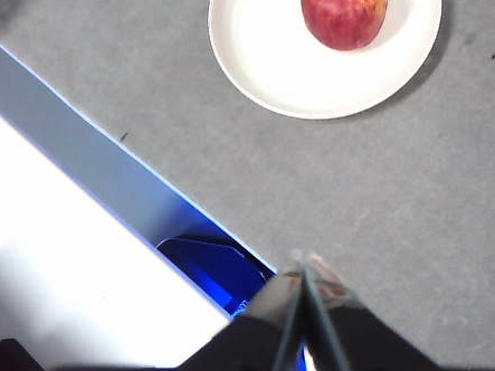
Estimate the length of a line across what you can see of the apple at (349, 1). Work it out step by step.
True size ≈ 6.7 cm
Opposite edges: (302, 1), (387, 1)
Apparent size = 387 - 302 = 85 px
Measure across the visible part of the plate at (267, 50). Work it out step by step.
True size ≈ 20.5 cm
Opposite edges: (209, 12), (440, 12)
Apparent size = 440 - 209 = 231 px
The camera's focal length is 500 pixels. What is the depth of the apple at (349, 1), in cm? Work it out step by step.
Depth = focal length × true size / apparent size = 500 × 6.7 / 85 = 39.4 cm
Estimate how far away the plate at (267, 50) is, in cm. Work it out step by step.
Depth = focal length × true size / apparent size = 500 × 20.5 / 231 = 44.4 cm
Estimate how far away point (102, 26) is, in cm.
48.6
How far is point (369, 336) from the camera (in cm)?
9.0
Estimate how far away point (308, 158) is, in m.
0.429
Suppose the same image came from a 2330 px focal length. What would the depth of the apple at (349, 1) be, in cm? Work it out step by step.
Depth = focal length × true size / apparent size = 2330 × 6.7 / 85 = 183.7 cm
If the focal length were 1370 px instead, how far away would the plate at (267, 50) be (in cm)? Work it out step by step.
Depth = focal length × true size / apparent size = 1370 × 20.5 / 231 = 121.6 cm
